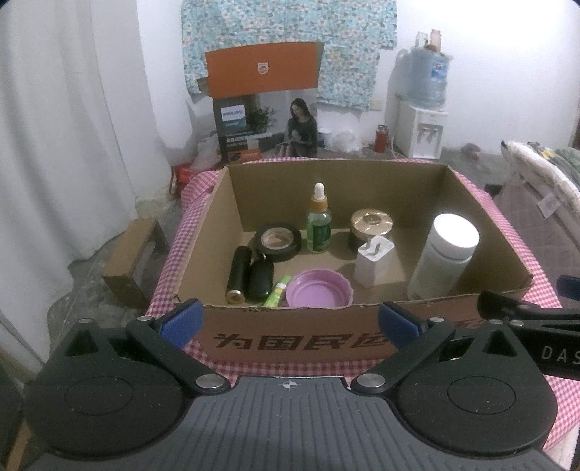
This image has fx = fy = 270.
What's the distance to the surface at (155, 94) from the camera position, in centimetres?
Depth: 100.7 cm.

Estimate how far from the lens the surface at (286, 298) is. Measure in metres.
That's 0.257 m.

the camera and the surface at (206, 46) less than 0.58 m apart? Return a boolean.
False

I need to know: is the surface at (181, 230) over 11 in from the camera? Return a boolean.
True

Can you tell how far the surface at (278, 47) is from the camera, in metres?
It's 0.783 m away.

